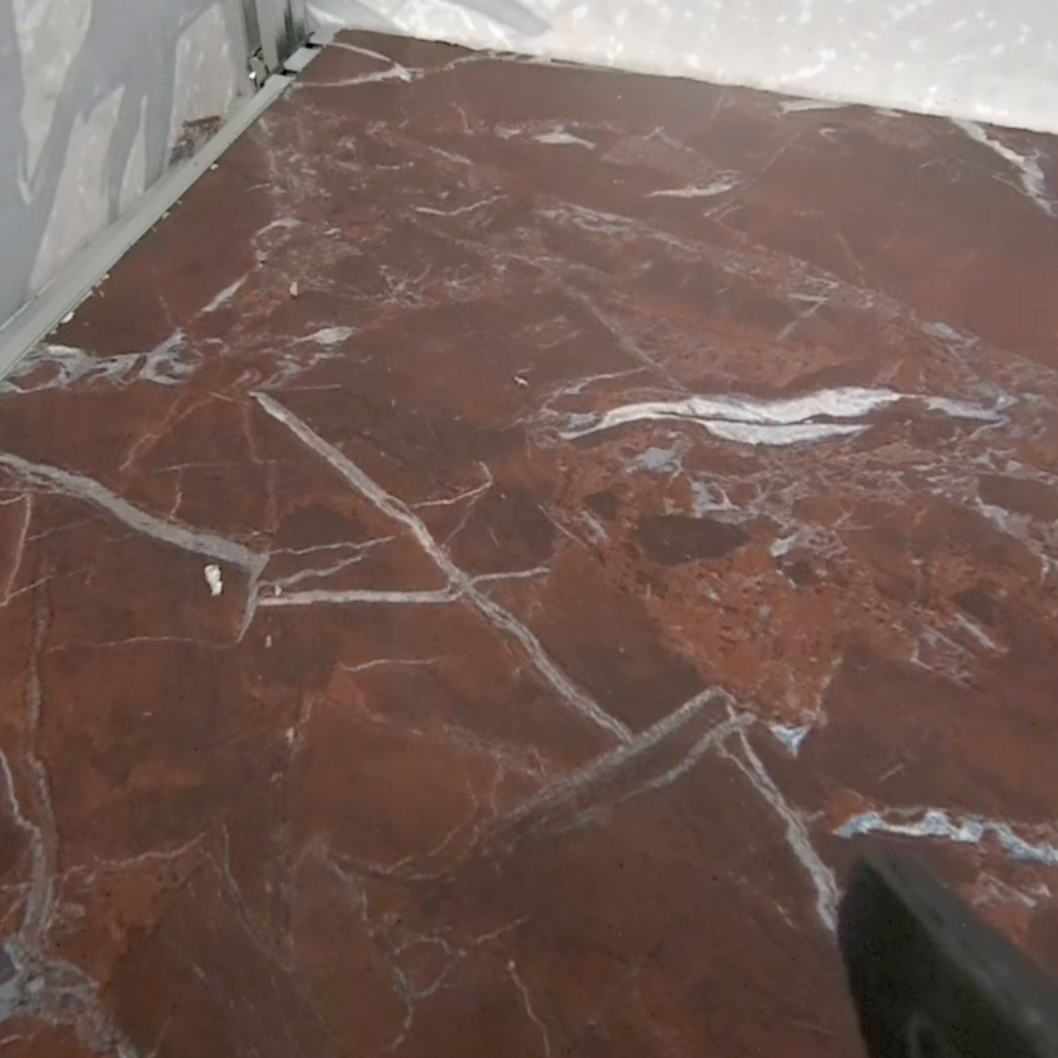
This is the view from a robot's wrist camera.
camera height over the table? roughly 18.8cm
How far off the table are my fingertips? roughly 8.6cm
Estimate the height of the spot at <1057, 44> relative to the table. roughly 1.6cm
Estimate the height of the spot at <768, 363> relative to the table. roughly 0.0cm
